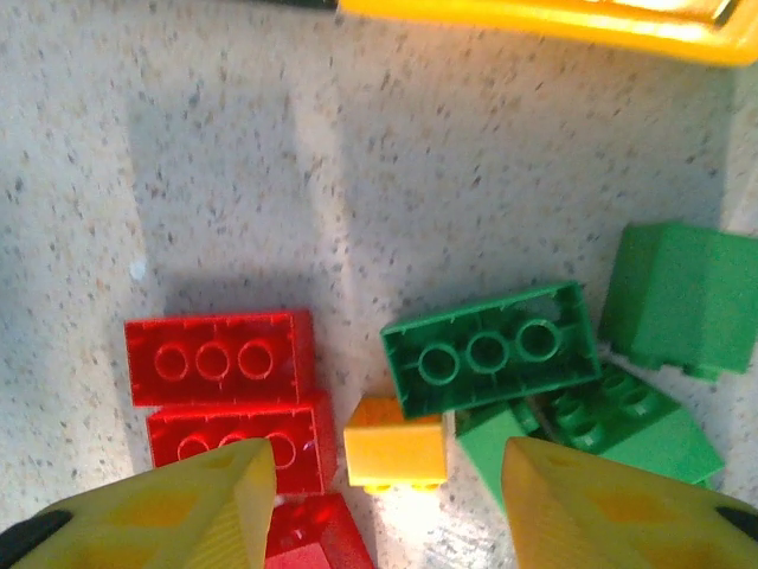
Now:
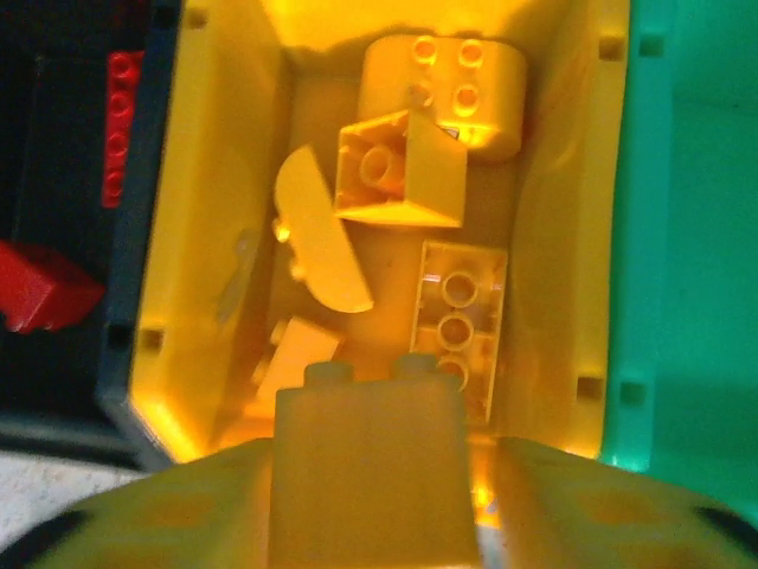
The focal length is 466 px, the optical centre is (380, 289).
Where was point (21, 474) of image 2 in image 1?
[118, 72]
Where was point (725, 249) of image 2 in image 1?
out of view
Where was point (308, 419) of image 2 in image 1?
moved
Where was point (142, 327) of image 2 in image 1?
out of view
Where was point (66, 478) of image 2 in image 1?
[167, 76]
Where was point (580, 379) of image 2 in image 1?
out of view
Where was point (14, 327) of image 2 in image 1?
out of view
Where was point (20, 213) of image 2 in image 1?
out of view
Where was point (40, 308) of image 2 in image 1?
out of view
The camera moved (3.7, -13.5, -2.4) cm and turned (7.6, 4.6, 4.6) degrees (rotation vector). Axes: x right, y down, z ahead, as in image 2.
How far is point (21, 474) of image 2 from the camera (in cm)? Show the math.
In image 1: (118, 72)
Lens distortion: small
Corrected for the turn = (118, 72) rotated by (-7.6, -4.6, -4.6) degrees = (66, 157)
Disparity in y = 157 - 474 = -317 px
Pixels from centre = 157 - 289 = -132 px
Depth = (focal length · move down - pixels from centre · move ahead) / disparity = (466 · (-13.5) - (-132) · (-2.4)) / (-317) = (-6291 - 316.8) / (-317) = -6607.8 / (-317) = 20.8 cm
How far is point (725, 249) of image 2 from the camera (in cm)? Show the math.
In image 1: out of view, so can't triangulate
Depth ≈ 18.6 cm
